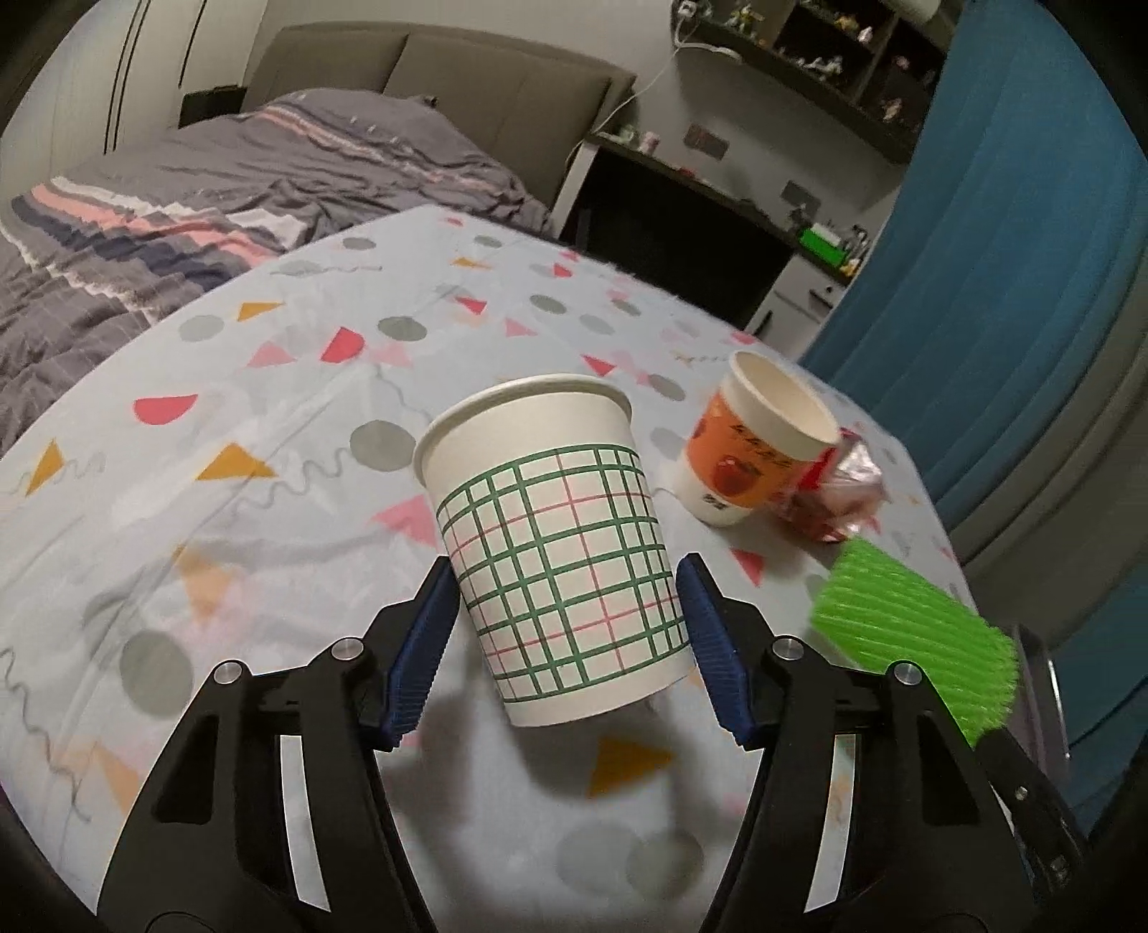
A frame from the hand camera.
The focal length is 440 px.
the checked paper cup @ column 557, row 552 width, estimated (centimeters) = 5
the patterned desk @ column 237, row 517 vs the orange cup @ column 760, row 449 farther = orange cup
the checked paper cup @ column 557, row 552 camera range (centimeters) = 9
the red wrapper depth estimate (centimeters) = 23
